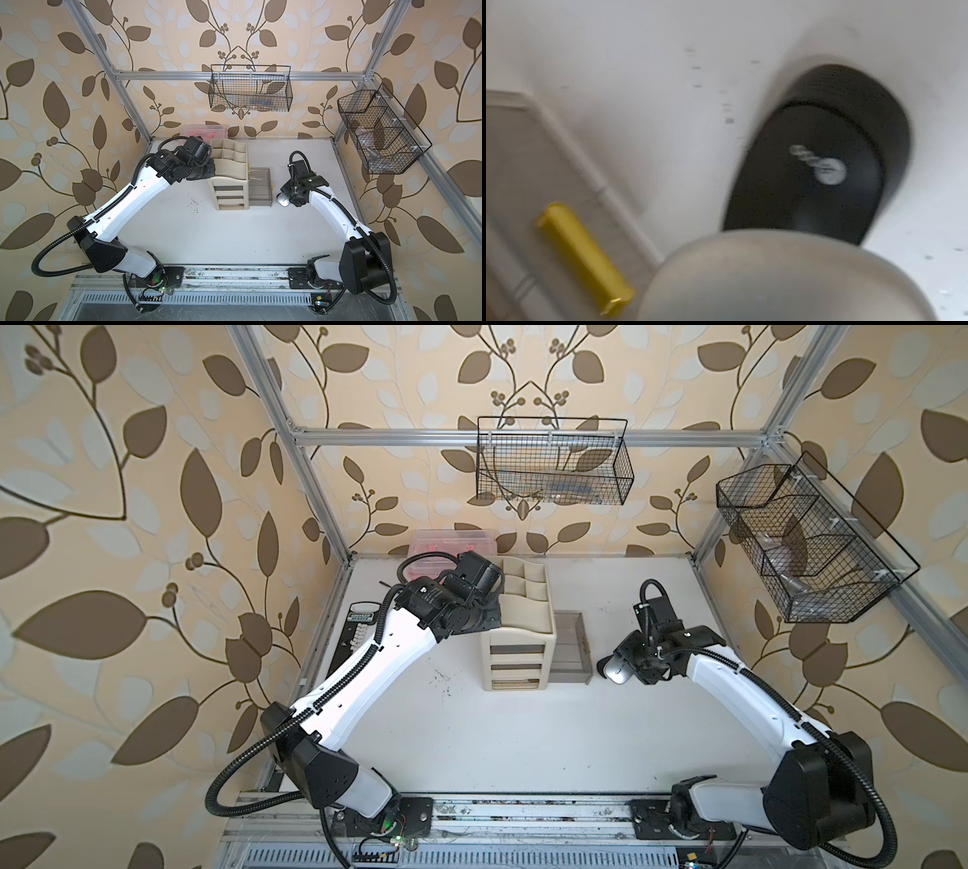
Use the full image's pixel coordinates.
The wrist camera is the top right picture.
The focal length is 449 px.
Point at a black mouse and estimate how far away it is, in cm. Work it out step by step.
Position in the image: (822, 157)
Endpoints: (755, 134), (892, 193)
Span in pixels = sqrt((892 - 755)**2 + (193 - 134)**2) = 149 px
True span ~ 5.6 cm
Distance = focal length * true span / span in pixels = 449 * 5.6 / 149 = 16.9 cm
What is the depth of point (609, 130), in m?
0.227
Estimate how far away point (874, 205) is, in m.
0.164
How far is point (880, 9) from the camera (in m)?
0.175
